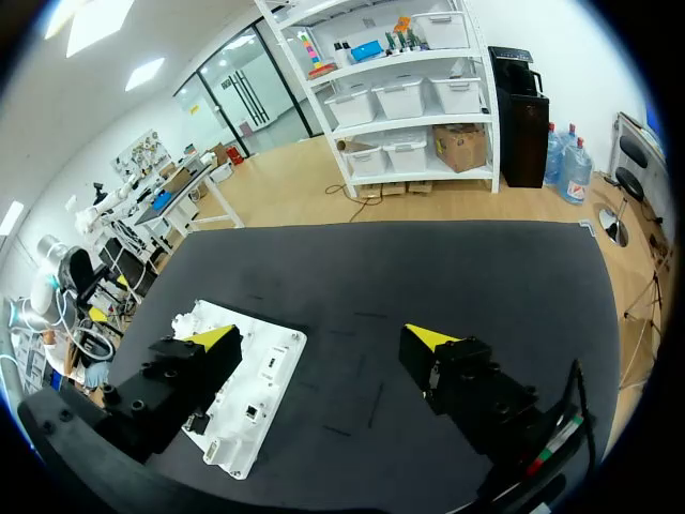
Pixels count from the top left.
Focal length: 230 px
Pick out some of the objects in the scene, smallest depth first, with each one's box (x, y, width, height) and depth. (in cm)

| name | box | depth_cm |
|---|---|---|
| white plastic panel | [172, 301, 135, 179] | 24.2 |
| white plastic bin | [430, 77, 51, 38] | 87.0 |
| white plastic bin | [372, 74, 53, 45] | 102.1 |
| white metal shelf | [332, 104, 160, 35] | 103.8 |
| brown cardboard box | [433, 124, 53, 48] | 111.2 |
| white plastic bin | [324, 84, 52, 42] | 119.5 |
| white plastic bin | [383, 131, 44, 42] | 131.3 |
| white metal shelf | [351, 155, 142, 30] | 133.9 |
| white plastic bin | [345, 146, 44, 31] | 147.2 |
| brown cardboard box | [163, 168, 29, 26] | 160.3 |
| brown cardboard box | [210, 143, 18, 24] | 316.1 |

